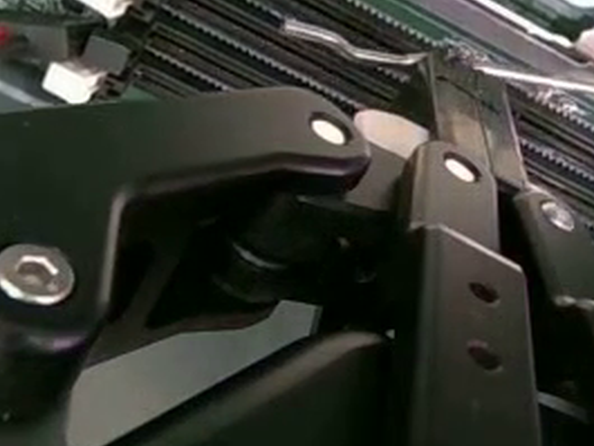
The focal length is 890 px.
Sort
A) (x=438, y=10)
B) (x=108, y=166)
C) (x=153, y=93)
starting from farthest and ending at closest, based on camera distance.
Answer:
(x=153, y=93), (x=438, y=10), (x=108, y=166)

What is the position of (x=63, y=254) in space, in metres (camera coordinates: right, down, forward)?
(-0.020, 0.003, 0.078)

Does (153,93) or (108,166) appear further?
(153,93)

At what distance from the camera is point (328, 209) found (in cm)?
11.0

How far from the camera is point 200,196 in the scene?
9.8 cm

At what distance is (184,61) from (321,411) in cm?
11.2

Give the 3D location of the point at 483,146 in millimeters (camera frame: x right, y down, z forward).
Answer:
(28, -12, 133)

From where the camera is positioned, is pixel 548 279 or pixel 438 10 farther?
pixel 438 10

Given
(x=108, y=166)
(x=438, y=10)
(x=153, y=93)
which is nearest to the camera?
(x=108, y=166)

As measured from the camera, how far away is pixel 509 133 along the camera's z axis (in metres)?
0.144

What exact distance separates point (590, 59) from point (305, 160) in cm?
8.0

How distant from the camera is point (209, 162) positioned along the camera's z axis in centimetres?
9.8

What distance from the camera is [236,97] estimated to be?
111 millimetres

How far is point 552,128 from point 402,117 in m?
0.041

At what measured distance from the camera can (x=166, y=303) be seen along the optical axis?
4.24 inches

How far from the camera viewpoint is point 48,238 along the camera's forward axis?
79 millimetres

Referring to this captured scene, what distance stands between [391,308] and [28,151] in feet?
0.134

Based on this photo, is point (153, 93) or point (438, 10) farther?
point (153, 93)

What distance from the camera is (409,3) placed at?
164 millimetres

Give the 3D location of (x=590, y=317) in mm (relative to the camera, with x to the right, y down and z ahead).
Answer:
(34, 11, 101)

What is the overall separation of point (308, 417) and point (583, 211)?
12.3cm

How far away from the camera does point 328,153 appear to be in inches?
4.32

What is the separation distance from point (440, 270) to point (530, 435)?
0.022 m
